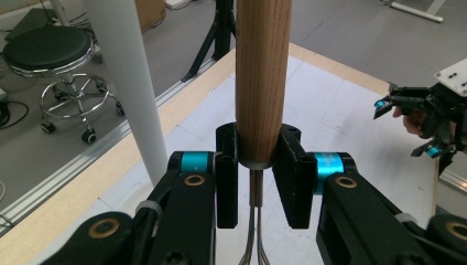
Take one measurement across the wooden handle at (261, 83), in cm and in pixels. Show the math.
Real size ≈ 1.8 cm
Opposite edges: (236, 82), (284, 85)
Apparent size = sqrt((284 - 236)^2 + (85 - 82)^2) = 48 px
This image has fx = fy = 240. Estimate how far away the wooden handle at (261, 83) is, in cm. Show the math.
Depth = focal length * real size / apparent size = 240 * 1.8 / 48 = 9.0 cm
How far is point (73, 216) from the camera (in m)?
0.374
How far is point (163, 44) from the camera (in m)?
1.751
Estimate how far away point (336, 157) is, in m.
0.080
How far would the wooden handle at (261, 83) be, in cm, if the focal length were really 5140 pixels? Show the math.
Depth = focal length * real size / apparent size = 5140 * 1.8 / 48 = 192.8 cm
